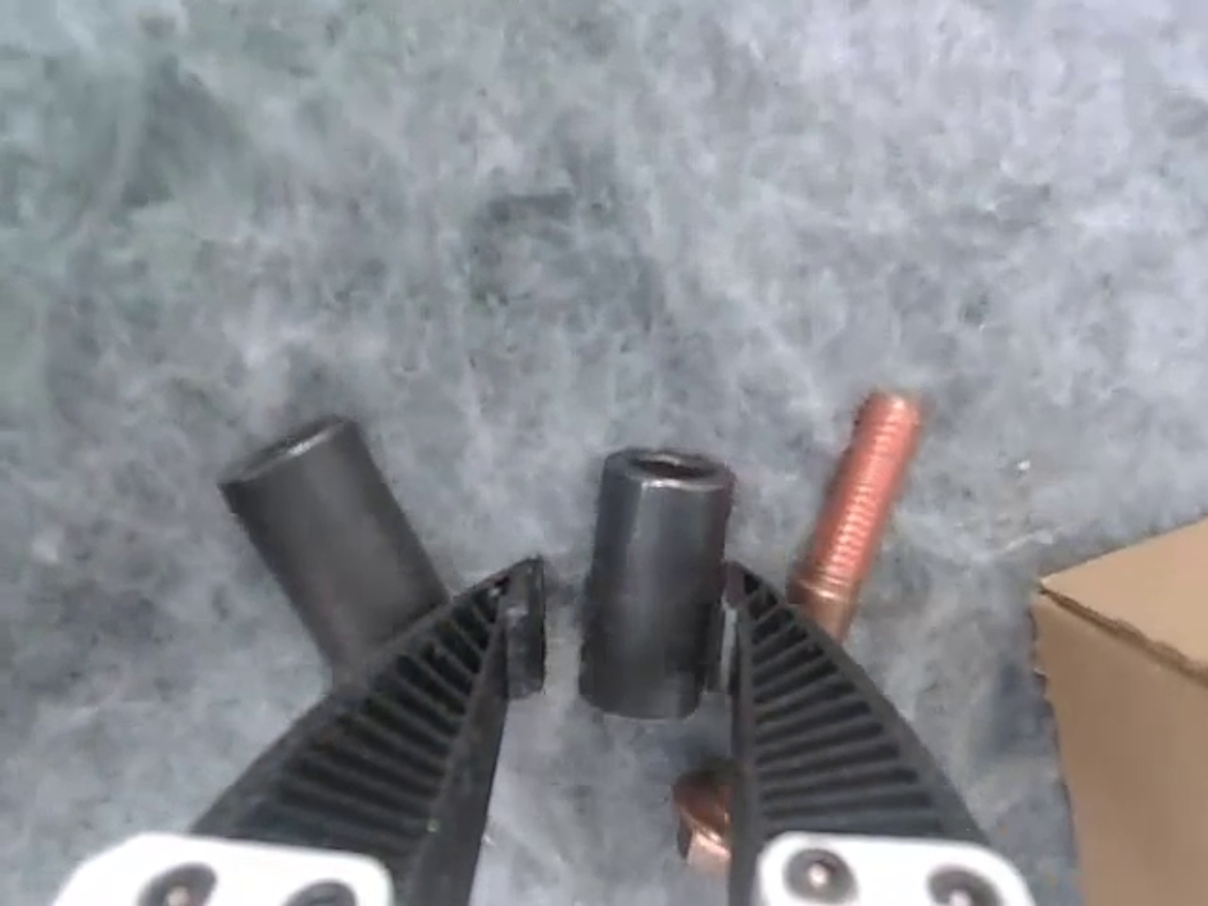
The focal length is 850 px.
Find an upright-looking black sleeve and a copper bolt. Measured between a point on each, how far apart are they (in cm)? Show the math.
Upright-looking black sleeve: pixel (655, 576), depth ≈ 12.1 cm
Copper bolt: pixel (855, 506), depth ≈ 12.8 cm
Gap in the image plane ≈ 3.2 cm
Depth gap = 12.8 − 12.1 = 0.7 cm
Total distance = √(gap in the image plane² + depth gap²) = √(3.2² + 0.7²) = 3.3 cm
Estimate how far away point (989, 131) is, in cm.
12.9
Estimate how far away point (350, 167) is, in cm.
11.8
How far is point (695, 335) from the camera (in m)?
0.128
